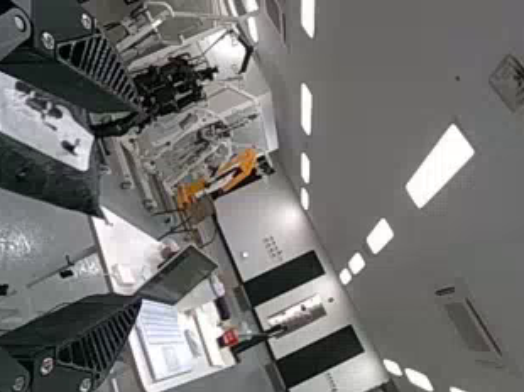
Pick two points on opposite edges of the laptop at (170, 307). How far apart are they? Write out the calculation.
True size ≈ 36.5 cm
Opposite edges: (153, 376), (186, 247)
Apparent size = √((186 − 153)² + (376 − 247)²) = 133 px
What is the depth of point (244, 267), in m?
7.834
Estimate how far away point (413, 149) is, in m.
3.355
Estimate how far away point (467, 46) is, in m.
2.209
